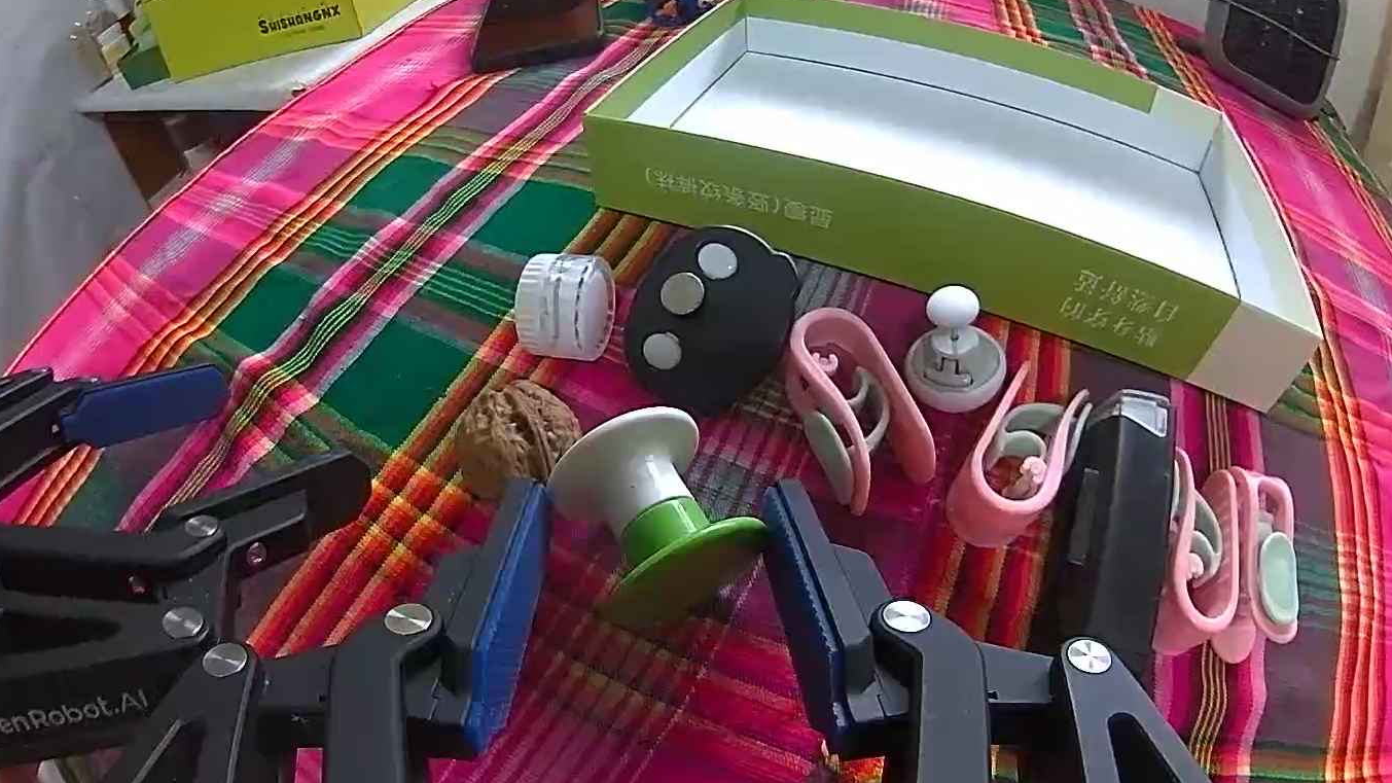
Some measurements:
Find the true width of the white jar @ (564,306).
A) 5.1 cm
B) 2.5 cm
B) 2.5 cm
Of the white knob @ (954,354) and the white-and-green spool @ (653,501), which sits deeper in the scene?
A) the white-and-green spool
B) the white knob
B) the white knob
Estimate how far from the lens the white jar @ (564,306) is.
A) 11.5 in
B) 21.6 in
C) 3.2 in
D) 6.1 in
D) 6.1 in
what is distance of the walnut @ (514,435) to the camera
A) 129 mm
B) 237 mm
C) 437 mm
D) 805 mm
A) 129 mm
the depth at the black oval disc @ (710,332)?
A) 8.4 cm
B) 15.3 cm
B) 15.3 cm
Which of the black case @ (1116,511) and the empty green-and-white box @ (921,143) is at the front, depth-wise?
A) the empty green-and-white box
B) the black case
B) the black case
